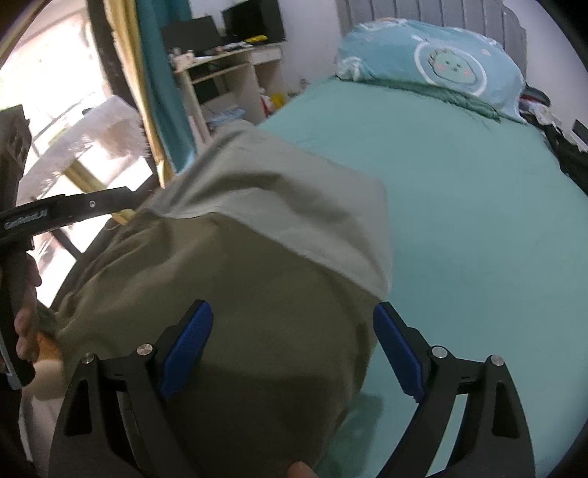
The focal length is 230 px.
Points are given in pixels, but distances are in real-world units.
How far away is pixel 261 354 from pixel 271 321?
0.021 metres

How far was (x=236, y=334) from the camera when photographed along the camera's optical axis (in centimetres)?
12.0

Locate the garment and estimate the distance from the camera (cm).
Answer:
[239,294], 13.7 cm

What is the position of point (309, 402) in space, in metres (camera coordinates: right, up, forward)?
(0.009, -0.088, 0.103)

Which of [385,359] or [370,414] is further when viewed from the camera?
[385,359]

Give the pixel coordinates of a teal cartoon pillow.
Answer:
[441,62]

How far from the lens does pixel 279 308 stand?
0.135m

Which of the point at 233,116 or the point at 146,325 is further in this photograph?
the point at 233,116

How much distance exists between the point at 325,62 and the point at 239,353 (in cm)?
195.0

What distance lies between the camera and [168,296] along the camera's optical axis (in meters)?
0.130

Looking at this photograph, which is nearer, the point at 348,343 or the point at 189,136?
the point at 348,343

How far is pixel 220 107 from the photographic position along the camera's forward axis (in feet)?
4.623

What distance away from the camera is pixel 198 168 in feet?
0.667

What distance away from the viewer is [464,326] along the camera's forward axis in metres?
0.161

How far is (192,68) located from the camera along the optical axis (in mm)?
952

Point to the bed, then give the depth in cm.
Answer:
[477,220], 23.8 cm

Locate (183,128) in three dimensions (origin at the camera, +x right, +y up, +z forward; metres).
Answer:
(-0.638, 0.668, 1.082)

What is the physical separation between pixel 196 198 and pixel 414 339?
190mm

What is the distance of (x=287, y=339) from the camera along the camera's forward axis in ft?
0.401

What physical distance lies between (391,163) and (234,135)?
10.26 inches
